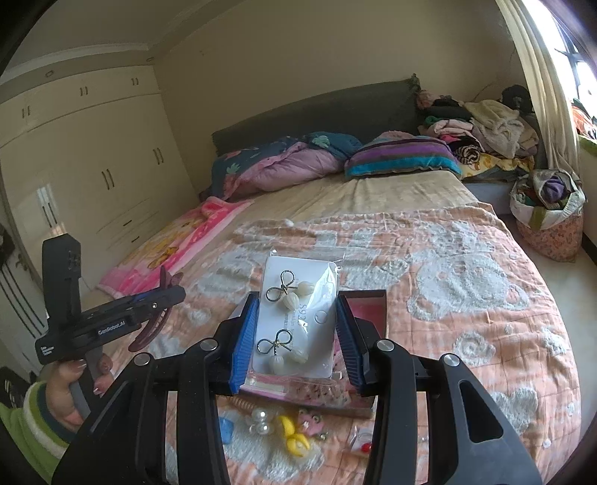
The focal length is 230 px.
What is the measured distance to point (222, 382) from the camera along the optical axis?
0.06 meters

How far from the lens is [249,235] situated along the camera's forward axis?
854 mm

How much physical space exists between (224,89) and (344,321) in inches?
110.31

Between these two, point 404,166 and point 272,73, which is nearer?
point 404,166

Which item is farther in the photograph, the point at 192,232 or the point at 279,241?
the point at 192,232

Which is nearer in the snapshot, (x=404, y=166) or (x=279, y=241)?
(x=279, y=241)

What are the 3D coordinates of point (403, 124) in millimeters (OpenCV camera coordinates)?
(904, -1016, 1592)

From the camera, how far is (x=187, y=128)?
2.43 m

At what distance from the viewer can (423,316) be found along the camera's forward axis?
0.34 meters

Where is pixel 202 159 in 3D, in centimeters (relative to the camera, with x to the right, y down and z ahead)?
(-121.2, -109.4, 261.2)

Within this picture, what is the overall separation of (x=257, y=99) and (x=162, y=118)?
1404mm

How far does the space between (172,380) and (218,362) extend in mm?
19

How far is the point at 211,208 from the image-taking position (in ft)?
4.54

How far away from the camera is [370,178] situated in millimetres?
1126

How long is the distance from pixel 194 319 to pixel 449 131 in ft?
5.52

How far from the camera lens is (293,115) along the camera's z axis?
75.53 inches

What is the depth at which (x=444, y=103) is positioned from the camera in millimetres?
1272
